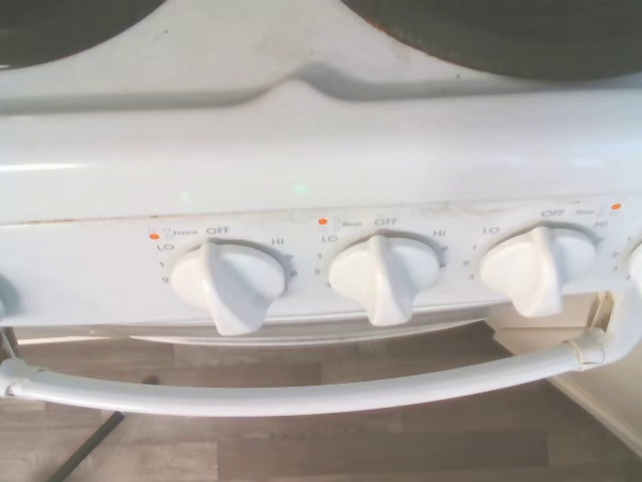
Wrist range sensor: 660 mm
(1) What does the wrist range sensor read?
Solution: 660 mm
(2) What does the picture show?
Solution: The front of a white electric stove seen from above, with control knobs, a curved door handle and a wood-look floor below.
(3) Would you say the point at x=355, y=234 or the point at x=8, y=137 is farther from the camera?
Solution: point at x=355, y=234
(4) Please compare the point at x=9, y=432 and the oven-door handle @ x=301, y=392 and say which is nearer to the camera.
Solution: oven-door handle @ x=301, y=392
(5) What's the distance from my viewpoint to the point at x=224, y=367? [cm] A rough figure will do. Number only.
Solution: 112
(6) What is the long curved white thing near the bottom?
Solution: The oven door handle
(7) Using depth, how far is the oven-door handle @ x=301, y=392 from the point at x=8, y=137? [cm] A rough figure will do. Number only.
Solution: 21
